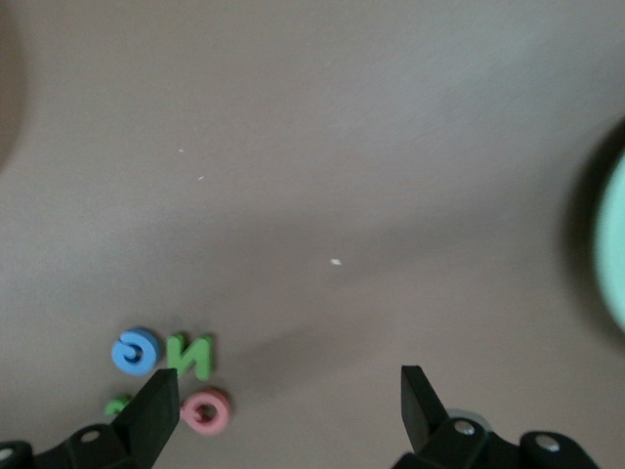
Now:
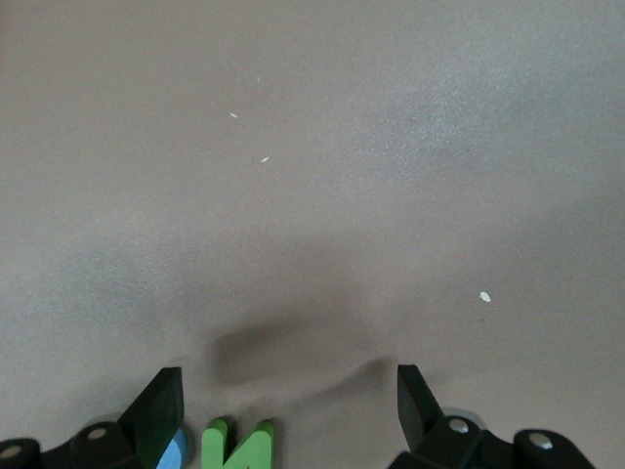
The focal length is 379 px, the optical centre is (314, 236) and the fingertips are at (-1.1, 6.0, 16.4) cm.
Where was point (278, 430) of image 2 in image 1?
[214, 340]
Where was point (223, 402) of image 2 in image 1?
[180, 322]
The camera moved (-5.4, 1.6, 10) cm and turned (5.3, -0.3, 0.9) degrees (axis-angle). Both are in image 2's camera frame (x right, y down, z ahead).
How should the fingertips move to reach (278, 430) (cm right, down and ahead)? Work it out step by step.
Match in image 1: (214, 340)
Lens distortion: small
With the camera's turn undone = (214, 340) rotated by (-5.3, 0.3, -0.9) degrees = (215, 380)
Disparity in x = 215 − 278 = -63 px
Pixels from centre = 215 − 314 = -99 px
Depth = (focal length × move right − pixels from centre × move ahead) / disparity = (379 × (-5.4) − (-99) × 10) / (-63) = (-2046.6 − (-990)) / (-63) = -1056.6 / (-63) = 16.8 cm
Right of the camera = (x − centre x) × depth / focal length = (278 − 314) × 16.8 / 379 = -1.6 cm
Down from the camera = (y − centre y) × depth / focal length = (430 − 236) × 16.8 / 379 = 8.6 cm
Offset = (right, down, depth) − fingertips = (-1.6, 8.6, 16.8) − (-1.1, 6.0, 16.4) = (-0.5, 2.6, 0.4) cm
Would closing now pinch that exact spot? no
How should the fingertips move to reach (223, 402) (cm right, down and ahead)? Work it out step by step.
Match in image 1: (180, 322)
Lens distortion: small
With the camera's turn undone = (180, 322) rotated by (-5.3, 0.3, -0.9) degrees = (180, 362)
Disparity in x = 180 − 223 = -43 px
Pixels from centre = 180 − 314 = -134 px
Depth = (focal length × move right − pixels from centre × move ahead) / disparity = (379 × (-5.4) − (-134) × 10) / (-43) = (-2046.6 − (-1340)) / (-43) = -706.6 / (-43) = 16.4 cm
Right of the camera = (x − centre x) × depth / focal length = (223 − 314) × 16.4 / 379 = -3.9 cm
Down from the camera = (y − centre y) × depth / focal length = (402 − 236) × 16.4 / 379 = 7.2 cm
Offset = (right, down, depth) − fingertips = (-3.9, 7.2, 16.4) − (-1.1, 6.0, 16.4) = (-2.8, 1.2, 0.0) cm
Would closing now pinch that exact spot? maybe
